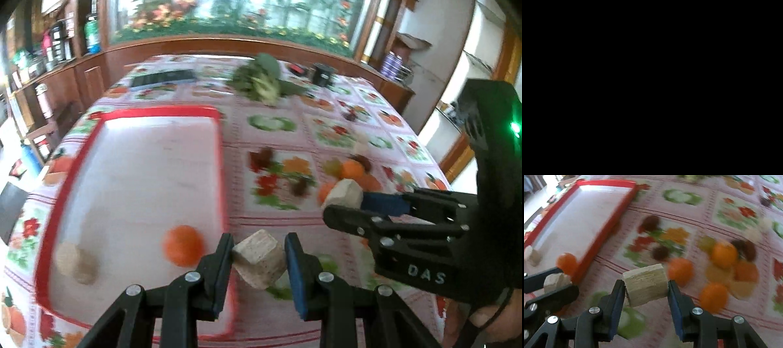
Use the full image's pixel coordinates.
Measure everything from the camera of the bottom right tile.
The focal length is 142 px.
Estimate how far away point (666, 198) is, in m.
0.277
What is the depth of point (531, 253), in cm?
22.0
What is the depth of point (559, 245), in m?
0.254
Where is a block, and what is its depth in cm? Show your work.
Location: (645, 286)
Opposite edges: (626, 290), (667, 279)
Span in the image = √((667 − 626)² + (290 − 279)²) = 42 px
Actual span ≈ 3.4 cm
Distance = focal length × actual span / span in the image = 142 × 3.4 / 42 = 11.5 cm
